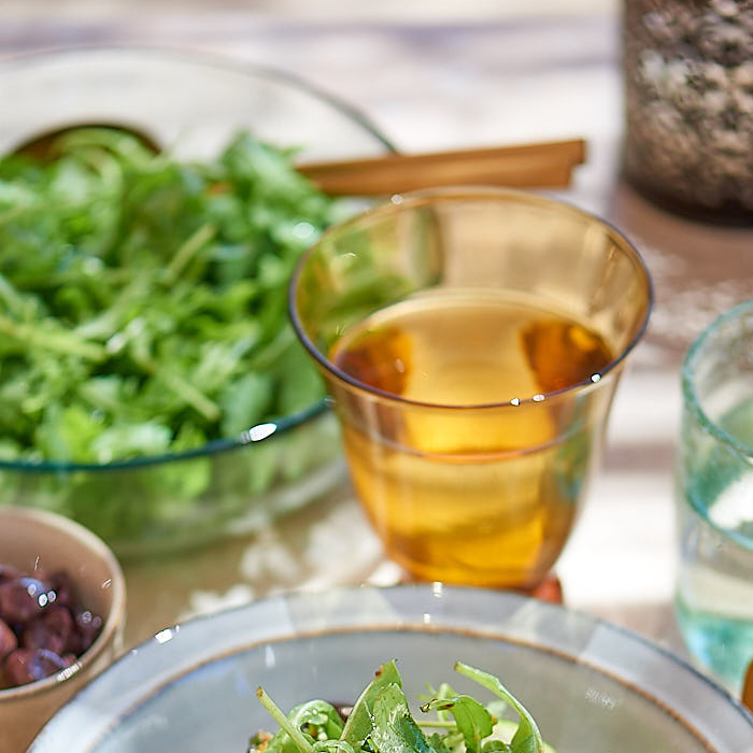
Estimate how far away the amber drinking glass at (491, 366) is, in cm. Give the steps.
Endpoints: (463, 189), (463, 586)
Physical size ≈ 10.7 cm
Apparent size = 586 − 189 = 397 px
Focal length ≈ 3510 px
Depth = focal length × physical size ÷ apparent size = 3510 × 10.7 ÷ 397 = 94.6 cm
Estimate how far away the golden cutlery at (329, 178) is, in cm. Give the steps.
Endpoints: (12, 153), (574, 171)
Physical size ≈ 16.3 cm
Apparent size = √((574 − 12)² + (171 − 153)²) = 562 px
Depth = focal length × physical size ÷ apparent size = 3510 × 16.3 ÷ 562 = 101.8 cm
